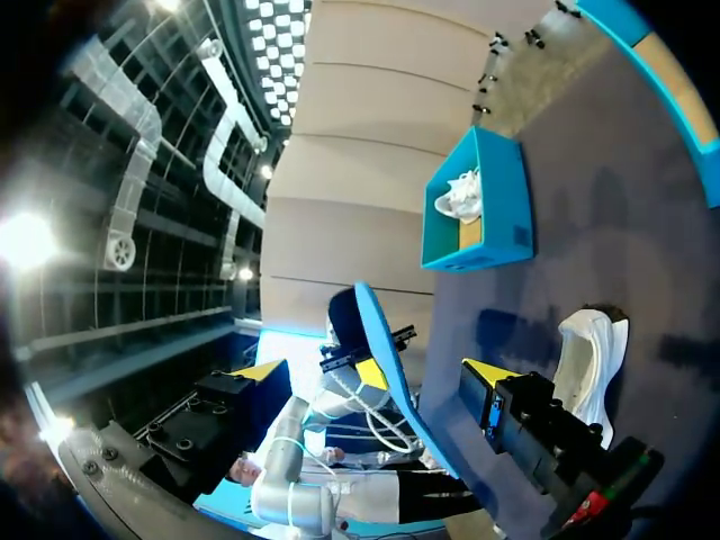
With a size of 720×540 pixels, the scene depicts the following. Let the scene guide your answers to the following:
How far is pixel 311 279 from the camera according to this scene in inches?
76.29

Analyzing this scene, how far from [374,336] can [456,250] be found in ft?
2.17

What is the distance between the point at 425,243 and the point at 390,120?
5.942 ft

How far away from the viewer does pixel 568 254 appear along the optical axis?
0.33 metres

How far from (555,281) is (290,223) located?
1844mm

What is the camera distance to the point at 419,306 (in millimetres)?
2071

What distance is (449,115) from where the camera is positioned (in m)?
1.91

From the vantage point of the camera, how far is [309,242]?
1866mm

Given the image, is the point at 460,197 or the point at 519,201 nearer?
the point at 519,201

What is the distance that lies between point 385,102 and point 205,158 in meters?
3.62

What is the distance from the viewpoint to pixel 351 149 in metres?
1.98

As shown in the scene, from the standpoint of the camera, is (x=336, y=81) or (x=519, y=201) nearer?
(x=519, y=201)

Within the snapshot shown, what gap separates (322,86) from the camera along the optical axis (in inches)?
65.97

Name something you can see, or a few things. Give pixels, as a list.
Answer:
- shoe (586,361)
- insole (415,422)

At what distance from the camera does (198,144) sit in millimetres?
3112

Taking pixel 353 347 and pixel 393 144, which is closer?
pixel 353 347

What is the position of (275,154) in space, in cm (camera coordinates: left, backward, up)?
(258.2, -511.1, 313.3)

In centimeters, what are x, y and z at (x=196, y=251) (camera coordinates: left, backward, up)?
(408.8, -425.4, 58.0)
